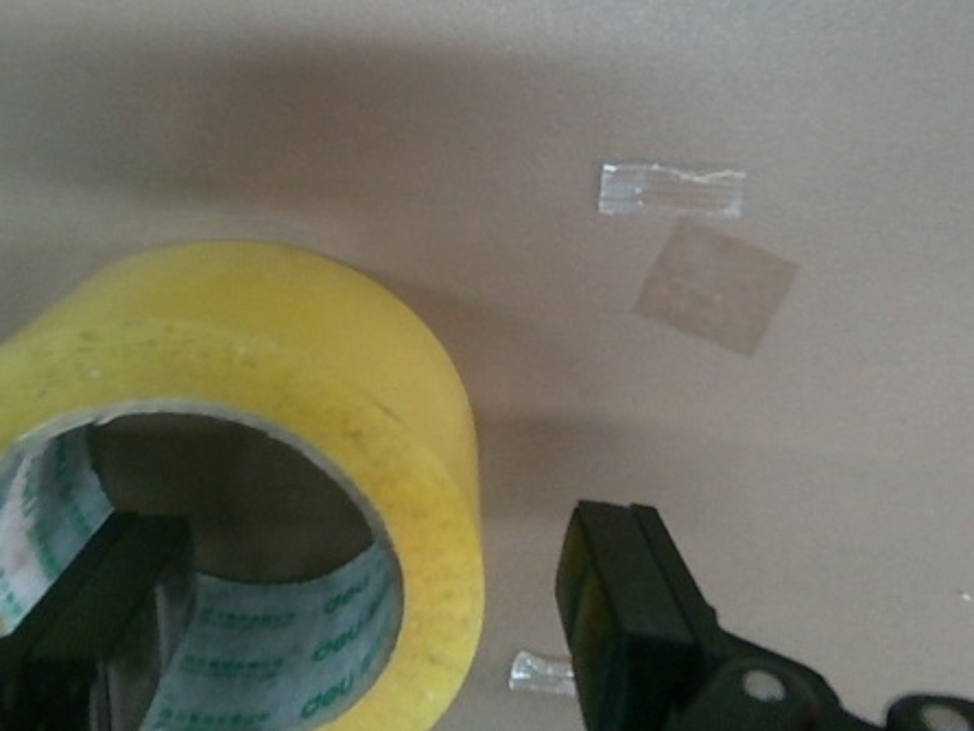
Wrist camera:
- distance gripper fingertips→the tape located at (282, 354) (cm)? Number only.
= 5
